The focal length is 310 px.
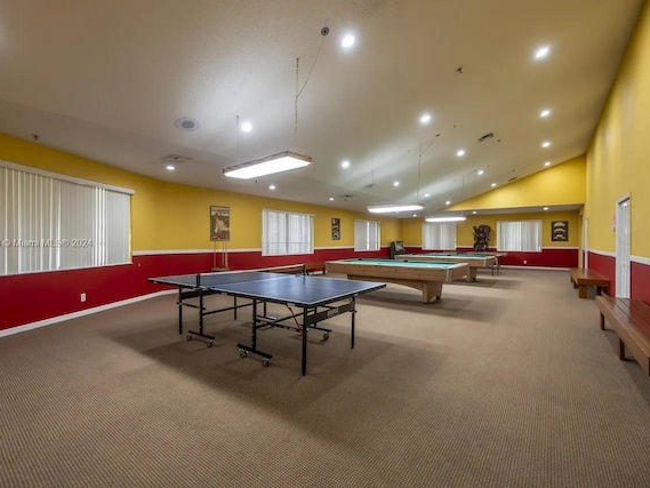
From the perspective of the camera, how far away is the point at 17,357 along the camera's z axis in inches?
142

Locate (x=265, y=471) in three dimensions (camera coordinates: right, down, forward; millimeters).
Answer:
(-363, 1377, 1864)

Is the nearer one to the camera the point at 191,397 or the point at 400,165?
the point at 191,397

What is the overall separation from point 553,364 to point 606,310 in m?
1.07

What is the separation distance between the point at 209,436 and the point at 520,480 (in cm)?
200

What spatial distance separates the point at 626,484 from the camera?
1824 millimetres

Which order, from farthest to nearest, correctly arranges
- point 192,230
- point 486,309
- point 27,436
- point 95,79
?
point 192,230 → point 486,309 → point 95,79 → point 27,436

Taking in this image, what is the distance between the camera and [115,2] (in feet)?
8.82

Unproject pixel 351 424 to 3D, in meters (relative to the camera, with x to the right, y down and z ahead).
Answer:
(0.20, 1.37, 2.36)

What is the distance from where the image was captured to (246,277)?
5.03 m

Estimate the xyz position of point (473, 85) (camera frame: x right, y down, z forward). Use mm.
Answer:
(2481, -2663, 5272)

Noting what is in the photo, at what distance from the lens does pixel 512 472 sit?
1.90 m

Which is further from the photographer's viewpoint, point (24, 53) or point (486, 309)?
point (486, 309)

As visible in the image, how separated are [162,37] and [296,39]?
1397mm

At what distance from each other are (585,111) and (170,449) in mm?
9923

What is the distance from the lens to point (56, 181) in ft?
16.8

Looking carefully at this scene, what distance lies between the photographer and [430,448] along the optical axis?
2.11 m

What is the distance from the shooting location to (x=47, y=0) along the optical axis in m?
2.54

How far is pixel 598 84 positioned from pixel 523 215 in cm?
984

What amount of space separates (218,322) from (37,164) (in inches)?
150

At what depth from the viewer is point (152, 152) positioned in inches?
212

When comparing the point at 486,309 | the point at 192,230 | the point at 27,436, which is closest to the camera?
the point at 27,436

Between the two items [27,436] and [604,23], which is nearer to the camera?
[27,436]
